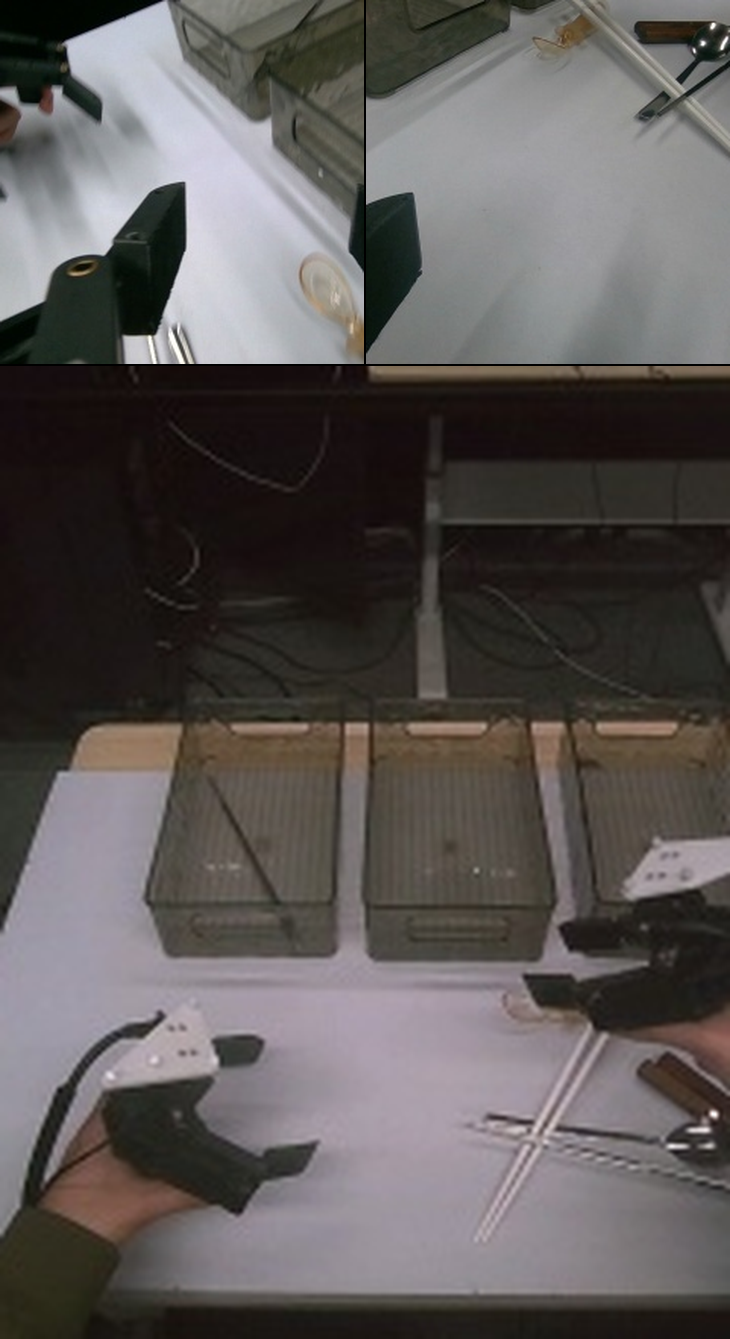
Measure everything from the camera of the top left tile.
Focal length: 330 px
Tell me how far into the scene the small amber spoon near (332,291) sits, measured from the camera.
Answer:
roughly 0.198 metres
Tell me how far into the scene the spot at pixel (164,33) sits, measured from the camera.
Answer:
roughly 0.440 metres
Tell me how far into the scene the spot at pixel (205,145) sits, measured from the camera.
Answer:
roughly 0.304 metres
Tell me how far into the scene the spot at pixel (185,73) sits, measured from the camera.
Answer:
roughly 0.378 metres
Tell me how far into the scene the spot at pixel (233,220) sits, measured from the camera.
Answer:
roughly 0.249 metres
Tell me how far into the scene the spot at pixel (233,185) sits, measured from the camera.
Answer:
roughly 0.269 metres
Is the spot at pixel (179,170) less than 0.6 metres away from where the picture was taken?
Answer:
yes
